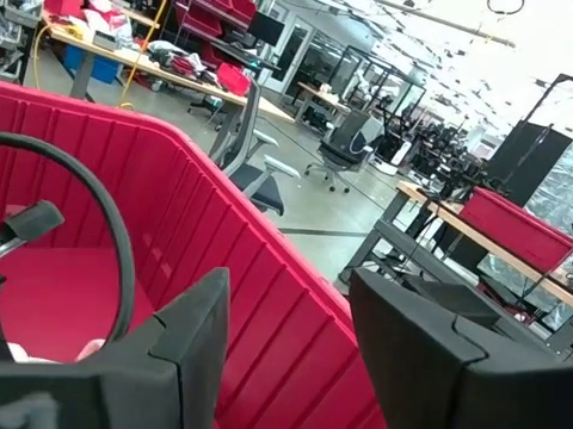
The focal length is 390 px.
Check which of the point at (x=513, y=303) and the point at (x=347, y=192) is farther from the camera.
Options: the point at (x=513, y=303) | the point at (x=347, y=192)
the point at (x=347, y=192)

Which is further into the scene, the point at (x=535, y=157) or the point at (x=62, y=297)?
Options: the point at (x=62, y=297) | the point at (x=535, y=157)
the point at (x=535, y=157)

Tell me how far into the scene the point at (x=310, y=311) sits, measured from the camera.
Options: 57 cm | 32 cm
32 cm

Would you say the point at (x=67, y=260) is behind the point at (x=482, y=311), depth-wise, from the camera's view?
Options: No | Yes
No

how far away is the point at (x=347, y=192) from the point at (x=513, y=303)
Options: 220 cm | 406 cm | 120 cm
220 cm

What's the spatial distance between the point at (x=535, y=157) and the point at (x=482, y=311)?
Options: 137 cm | 262 cm
262 cm

How much is the distance from the point at (x=310, y=311) to the point at (x=62, y=297)?
Options: 15 cm | 30 cm
30 cm

